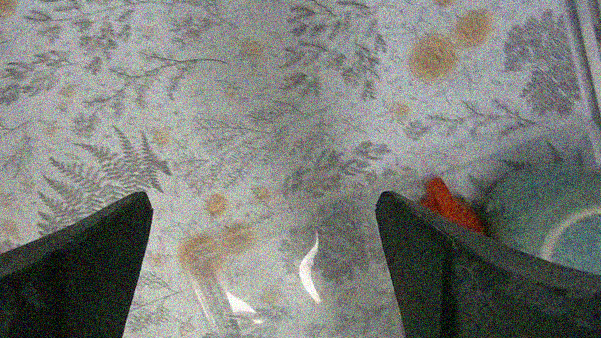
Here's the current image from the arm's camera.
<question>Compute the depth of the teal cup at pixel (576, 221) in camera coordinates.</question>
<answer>10.9 inches</answer>
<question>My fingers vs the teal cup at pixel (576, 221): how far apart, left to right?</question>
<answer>Right by 8.5 inches</answer>
